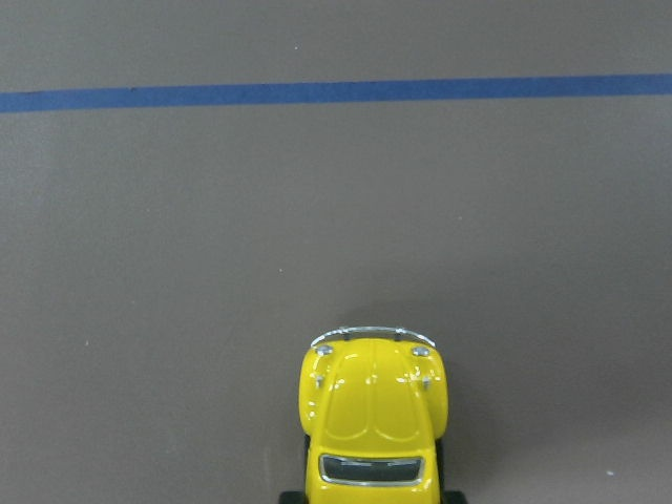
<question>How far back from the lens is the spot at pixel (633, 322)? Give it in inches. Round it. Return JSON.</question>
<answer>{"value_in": 7}</answer>
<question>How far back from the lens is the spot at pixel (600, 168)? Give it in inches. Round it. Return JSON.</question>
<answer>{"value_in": 8}</answer>
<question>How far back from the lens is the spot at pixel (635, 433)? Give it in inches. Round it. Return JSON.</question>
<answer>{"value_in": 7}</answer>
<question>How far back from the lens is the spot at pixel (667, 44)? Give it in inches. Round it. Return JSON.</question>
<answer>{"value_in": 9}</answer>
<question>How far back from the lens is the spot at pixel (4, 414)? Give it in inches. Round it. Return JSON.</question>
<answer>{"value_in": 7}</answer>
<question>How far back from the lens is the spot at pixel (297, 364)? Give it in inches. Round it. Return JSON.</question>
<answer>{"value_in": 7}</answer>
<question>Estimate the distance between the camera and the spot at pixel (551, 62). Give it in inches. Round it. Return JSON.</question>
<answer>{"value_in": 9}</answer>
